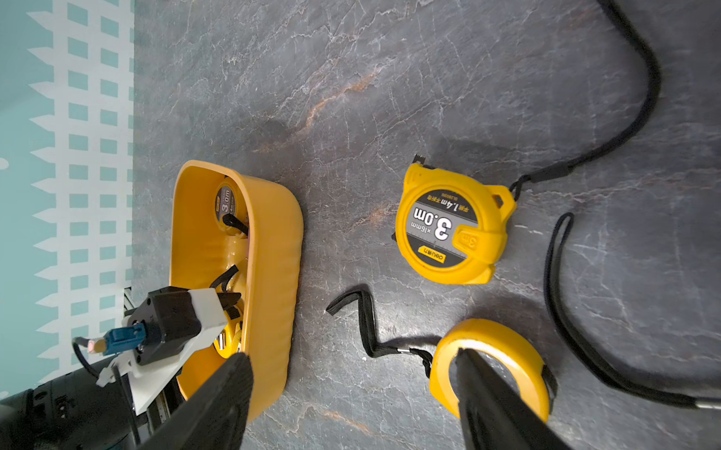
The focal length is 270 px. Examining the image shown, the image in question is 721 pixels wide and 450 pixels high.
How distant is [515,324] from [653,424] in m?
0.064

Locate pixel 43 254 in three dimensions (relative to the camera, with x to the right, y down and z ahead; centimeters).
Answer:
(-68.0, 6.0, 56.4)

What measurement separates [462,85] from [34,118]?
79.1 cm

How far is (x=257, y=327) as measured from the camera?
0.749ft

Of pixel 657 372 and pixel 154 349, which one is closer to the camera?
pixel 657 372

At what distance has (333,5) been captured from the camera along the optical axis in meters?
0.233

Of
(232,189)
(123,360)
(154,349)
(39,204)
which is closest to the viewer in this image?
(154,349)

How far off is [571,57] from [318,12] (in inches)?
8.05

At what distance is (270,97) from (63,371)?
83.0 cm

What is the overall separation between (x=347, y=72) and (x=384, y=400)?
253mm

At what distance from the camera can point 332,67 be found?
0.780 feet

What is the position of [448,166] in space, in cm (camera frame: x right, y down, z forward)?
(5.8, -3.6, 18.3)

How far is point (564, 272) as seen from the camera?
150mm

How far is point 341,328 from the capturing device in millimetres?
247

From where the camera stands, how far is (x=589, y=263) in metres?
0.144

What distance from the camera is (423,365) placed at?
20.1 cm

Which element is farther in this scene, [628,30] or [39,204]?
[39,204]

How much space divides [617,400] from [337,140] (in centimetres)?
23.1

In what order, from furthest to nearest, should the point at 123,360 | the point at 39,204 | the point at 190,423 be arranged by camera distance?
the point at 39,204 → the point at 123,360 → the point at 190,423

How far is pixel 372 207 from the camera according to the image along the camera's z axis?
22.1cm

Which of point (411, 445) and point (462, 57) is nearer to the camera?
point (462, 57)

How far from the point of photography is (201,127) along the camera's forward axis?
15.52 inches

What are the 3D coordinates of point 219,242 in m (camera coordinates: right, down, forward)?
(-0.180, 0.021, 0.343)
